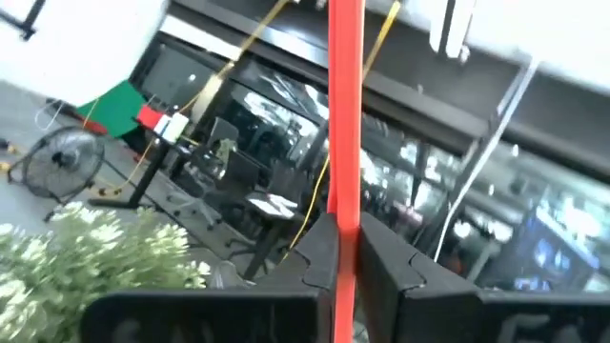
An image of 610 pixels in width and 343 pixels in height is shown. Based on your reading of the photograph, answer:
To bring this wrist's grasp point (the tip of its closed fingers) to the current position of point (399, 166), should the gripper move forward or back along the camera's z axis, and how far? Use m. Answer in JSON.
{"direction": "forward", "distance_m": 2.763}

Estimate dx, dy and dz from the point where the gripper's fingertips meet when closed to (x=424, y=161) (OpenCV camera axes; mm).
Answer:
(1060, -145, 2712)

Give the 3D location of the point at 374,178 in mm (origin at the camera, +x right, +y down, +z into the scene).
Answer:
(629, 32, 2927)

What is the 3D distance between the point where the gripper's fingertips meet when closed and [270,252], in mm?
2496

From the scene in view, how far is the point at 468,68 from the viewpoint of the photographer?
267.1 cm

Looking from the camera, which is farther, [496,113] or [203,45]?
[203,45]

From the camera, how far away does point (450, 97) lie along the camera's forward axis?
2.69m

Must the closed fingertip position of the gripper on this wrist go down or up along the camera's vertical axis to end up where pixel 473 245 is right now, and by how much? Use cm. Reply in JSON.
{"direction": "down", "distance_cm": 60.9}

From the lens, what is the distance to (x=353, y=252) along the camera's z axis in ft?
0.27

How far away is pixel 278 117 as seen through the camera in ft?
10.85

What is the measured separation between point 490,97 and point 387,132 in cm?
90.1

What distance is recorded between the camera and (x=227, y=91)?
337.3cm

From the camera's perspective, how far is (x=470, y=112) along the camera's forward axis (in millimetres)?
2652

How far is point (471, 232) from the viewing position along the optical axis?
9.059 ft

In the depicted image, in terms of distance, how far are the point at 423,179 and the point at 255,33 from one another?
89.31 inches

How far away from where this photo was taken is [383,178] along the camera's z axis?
290.8 centimetres

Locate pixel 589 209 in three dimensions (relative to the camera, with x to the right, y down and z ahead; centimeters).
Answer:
(236.8, 28.5, 256.6)

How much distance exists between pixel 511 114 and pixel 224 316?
122.92 inches

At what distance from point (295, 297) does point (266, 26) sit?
3.61 metres

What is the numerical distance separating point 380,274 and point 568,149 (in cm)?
318.1

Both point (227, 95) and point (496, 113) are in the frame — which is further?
point (227, 95)

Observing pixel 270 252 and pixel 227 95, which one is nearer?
pixel 270 252

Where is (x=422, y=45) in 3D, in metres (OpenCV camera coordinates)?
(1.039, -1.175, 2.771)

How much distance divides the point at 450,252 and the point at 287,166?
1.77 meters

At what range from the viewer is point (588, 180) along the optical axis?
256.8cm
